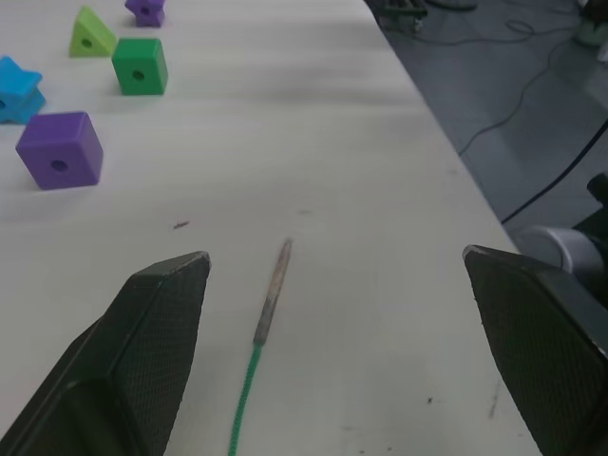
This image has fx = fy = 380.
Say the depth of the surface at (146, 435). 6.4 centimetres
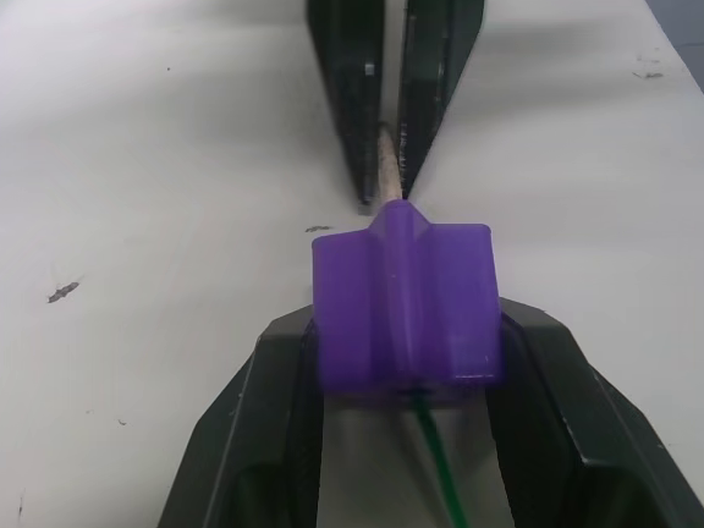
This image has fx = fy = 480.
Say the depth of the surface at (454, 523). 8.1 centimetres
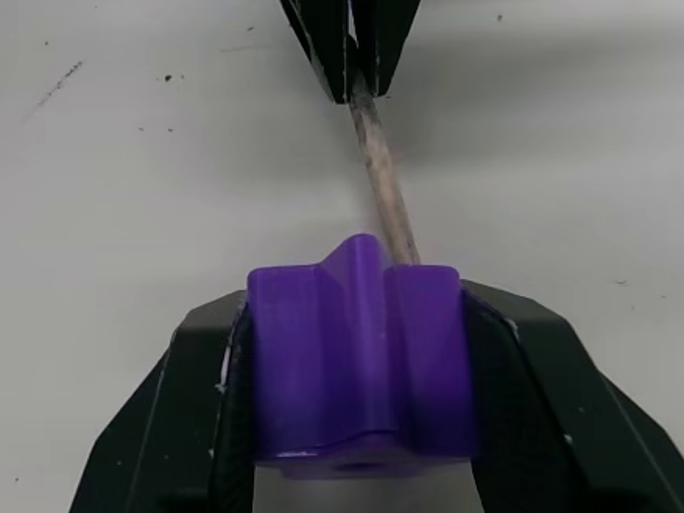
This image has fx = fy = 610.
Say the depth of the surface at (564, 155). 13.0 centimetres
